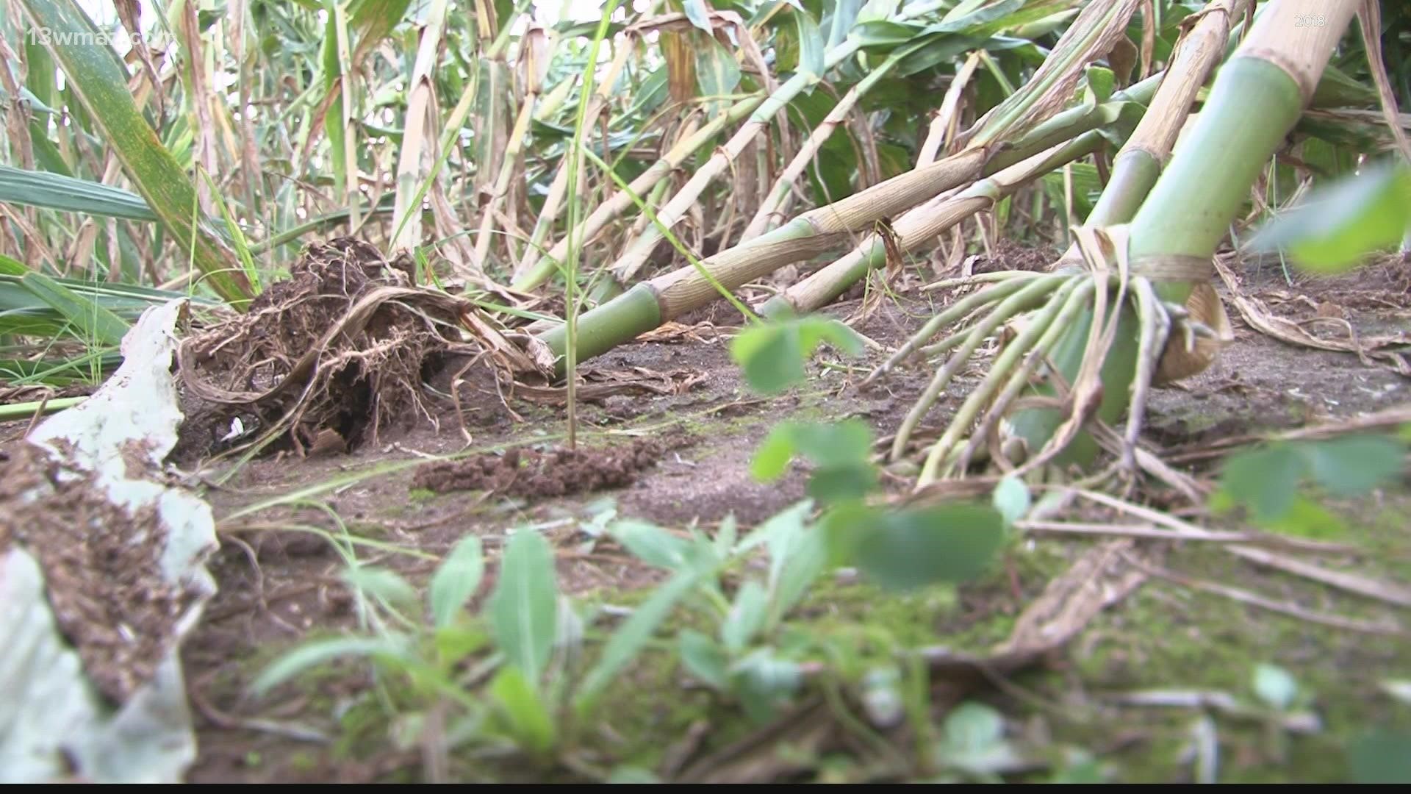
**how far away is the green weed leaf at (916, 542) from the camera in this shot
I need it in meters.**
Around 0.210 m.

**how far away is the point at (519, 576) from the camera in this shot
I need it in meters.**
Around 0.217 m.

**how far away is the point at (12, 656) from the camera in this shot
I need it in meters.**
Around 0.218 m.

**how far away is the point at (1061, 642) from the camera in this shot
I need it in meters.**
Around 0.221 m.

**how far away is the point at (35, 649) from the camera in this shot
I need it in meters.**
Around 0.220 m.

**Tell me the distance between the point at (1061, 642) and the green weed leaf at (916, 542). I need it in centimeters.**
Around 3.4 cm.

